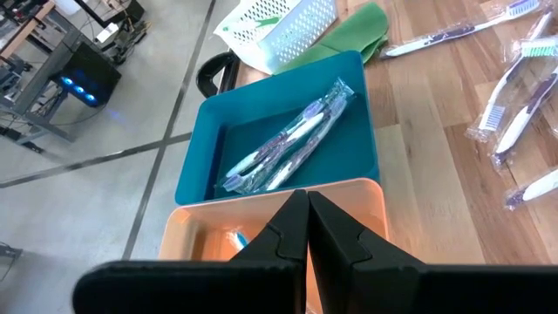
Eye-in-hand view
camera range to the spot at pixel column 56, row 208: 255 cm.
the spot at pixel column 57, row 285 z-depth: 197 cm.
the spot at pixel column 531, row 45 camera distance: 31 cm.
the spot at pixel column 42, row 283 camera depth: 206 cm.
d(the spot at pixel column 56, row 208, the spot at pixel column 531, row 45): 329 cm.
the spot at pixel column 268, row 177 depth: 38 cm.
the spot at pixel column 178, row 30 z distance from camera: 345 cm.
